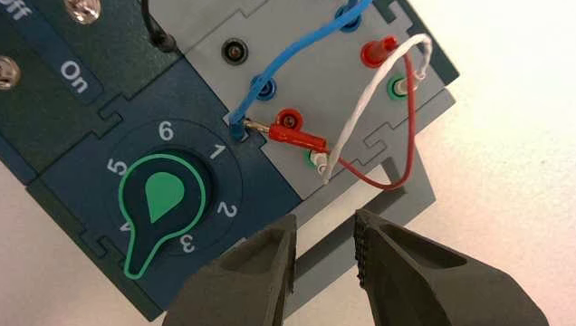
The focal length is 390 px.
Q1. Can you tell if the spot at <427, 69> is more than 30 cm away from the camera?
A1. no

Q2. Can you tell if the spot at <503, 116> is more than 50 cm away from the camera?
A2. no

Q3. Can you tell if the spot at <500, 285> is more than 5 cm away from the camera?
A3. yes

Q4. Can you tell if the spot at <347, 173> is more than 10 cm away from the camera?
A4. yes

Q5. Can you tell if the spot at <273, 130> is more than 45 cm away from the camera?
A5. no

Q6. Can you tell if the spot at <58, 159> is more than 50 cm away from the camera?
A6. no

